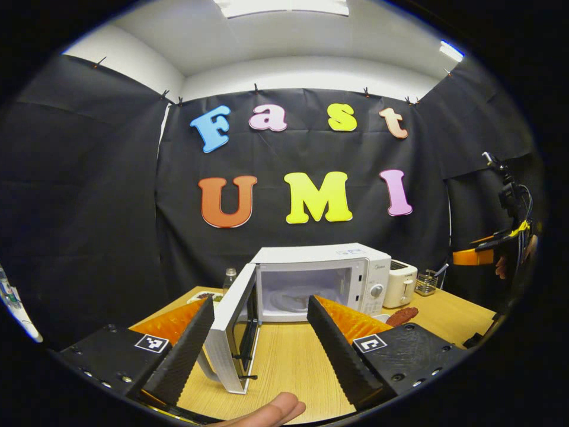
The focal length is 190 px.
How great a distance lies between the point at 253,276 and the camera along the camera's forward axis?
43.5 centimetres

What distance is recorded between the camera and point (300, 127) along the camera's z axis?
1.01 metres

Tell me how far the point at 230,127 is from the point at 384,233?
1.10 meters

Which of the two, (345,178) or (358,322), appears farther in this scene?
(345,178)

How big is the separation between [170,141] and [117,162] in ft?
1.28

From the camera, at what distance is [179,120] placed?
3.146 feet

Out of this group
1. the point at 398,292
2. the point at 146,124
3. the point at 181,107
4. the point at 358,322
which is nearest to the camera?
the point at 358,322

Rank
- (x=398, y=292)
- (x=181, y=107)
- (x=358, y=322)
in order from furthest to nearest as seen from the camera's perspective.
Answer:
(x=181, y=107), (x=398, y=292), (x=358, y=322)

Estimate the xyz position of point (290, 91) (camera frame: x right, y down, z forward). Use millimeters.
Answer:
(62, -929, 1024)

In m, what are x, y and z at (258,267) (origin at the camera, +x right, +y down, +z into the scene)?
(-0.067, 0.161, 0.472)

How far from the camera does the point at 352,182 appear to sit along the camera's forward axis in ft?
3.19

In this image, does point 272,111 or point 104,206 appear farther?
point 272,111

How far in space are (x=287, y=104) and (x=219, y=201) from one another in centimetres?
80.9

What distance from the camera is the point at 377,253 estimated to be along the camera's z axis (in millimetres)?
510

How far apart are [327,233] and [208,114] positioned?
1.08 meters

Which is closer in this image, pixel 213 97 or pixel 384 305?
pixel 384 305

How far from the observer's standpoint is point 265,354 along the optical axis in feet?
1.10

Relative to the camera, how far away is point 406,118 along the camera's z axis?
995 millimetres

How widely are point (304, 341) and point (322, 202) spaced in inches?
28.78

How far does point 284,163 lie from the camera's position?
0.98 m

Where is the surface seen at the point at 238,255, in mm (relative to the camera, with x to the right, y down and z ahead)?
(-225, 239, 897)

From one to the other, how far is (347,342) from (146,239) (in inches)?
39.91

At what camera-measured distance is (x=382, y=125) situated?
1002 millimetres
